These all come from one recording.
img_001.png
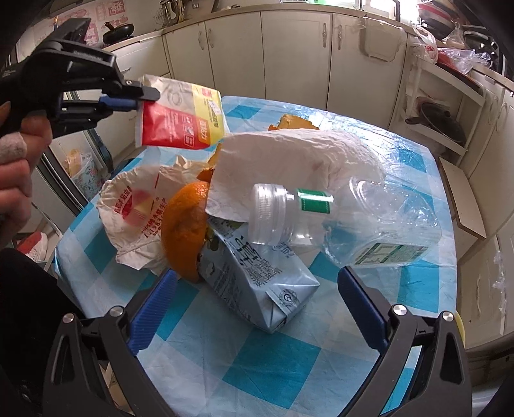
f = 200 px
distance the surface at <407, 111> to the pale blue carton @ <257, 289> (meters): 0.96
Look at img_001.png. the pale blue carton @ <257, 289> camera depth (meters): 0.12
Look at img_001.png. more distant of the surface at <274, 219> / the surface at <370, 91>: surface at <370, 91>
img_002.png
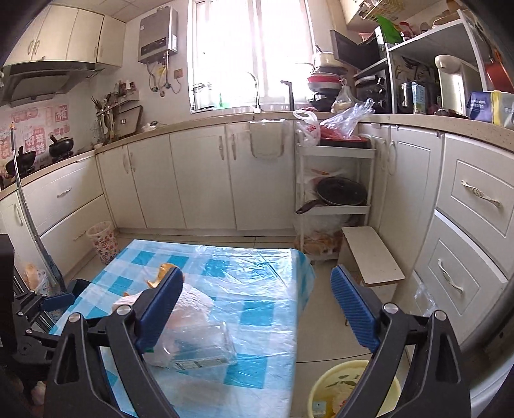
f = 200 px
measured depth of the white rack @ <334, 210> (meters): 0.88
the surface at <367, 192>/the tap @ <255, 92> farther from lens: tap @ <255, 92>
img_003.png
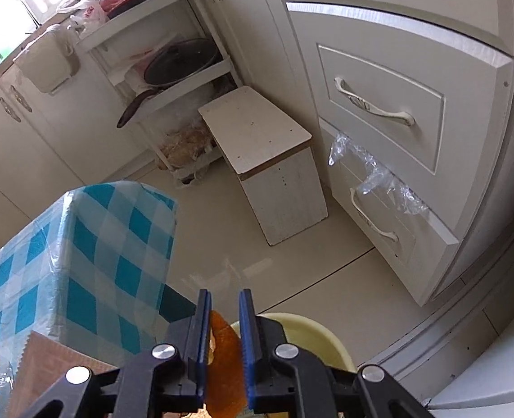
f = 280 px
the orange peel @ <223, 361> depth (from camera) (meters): 0.10
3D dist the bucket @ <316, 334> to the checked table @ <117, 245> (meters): 0.34
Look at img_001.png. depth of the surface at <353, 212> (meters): 0.12
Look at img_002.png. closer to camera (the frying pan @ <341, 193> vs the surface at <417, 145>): surface at <417, 145>
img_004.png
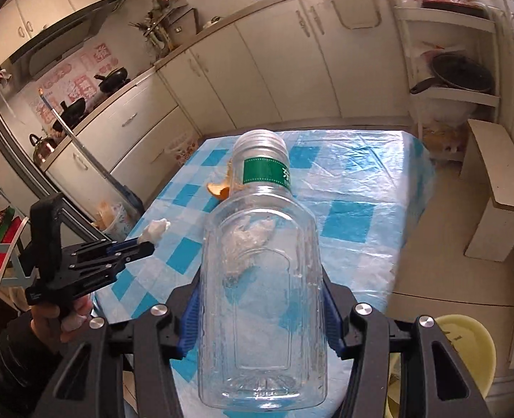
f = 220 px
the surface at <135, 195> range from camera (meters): 1.13
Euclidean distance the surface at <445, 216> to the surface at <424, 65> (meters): 0.55
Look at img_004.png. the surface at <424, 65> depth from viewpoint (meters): 0.50
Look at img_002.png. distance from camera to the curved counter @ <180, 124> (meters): 1.01
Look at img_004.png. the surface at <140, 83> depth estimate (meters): 1.17
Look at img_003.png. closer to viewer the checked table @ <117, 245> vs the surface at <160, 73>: checked table @ <117, 245>
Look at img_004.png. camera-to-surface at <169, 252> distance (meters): 0.35
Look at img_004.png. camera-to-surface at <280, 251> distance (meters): 0.09
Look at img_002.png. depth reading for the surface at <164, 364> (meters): 0.20
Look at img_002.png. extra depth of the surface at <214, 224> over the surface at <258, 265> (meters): 0.85
